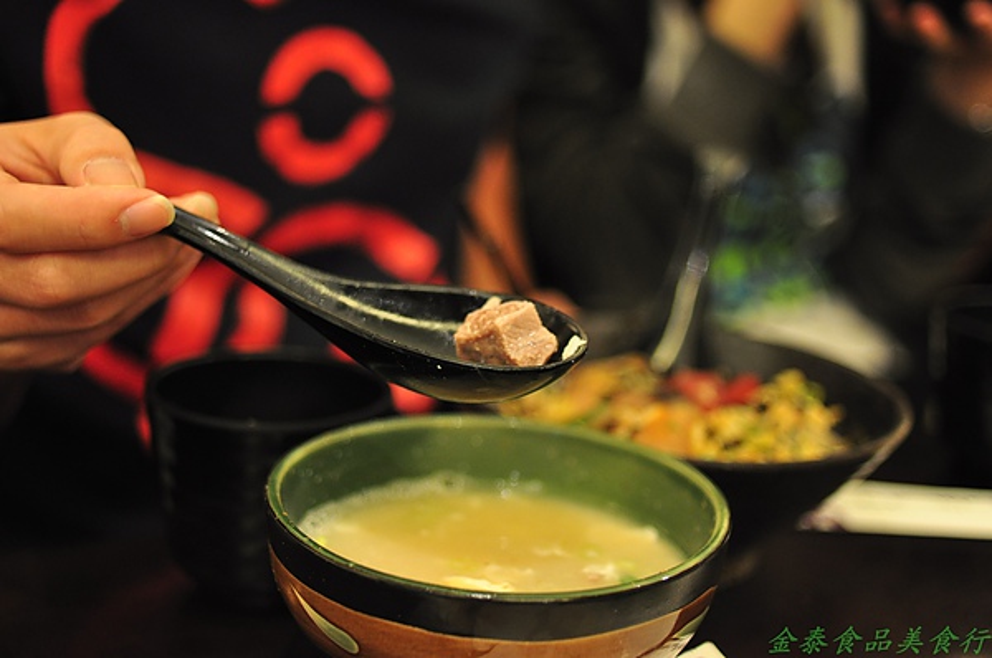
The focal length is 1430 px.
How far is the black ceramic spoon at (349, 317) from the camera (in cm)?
40.2
